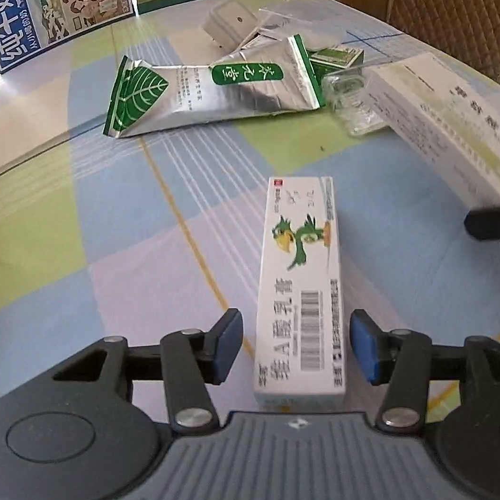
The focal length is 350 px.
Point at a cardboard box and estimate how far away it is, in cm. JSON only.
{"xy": [300, 368], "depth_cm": 13.4}
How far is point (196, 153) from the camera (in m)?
0.266
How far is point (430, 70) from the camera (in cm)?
20.0
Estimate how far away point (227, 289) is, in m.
0.191
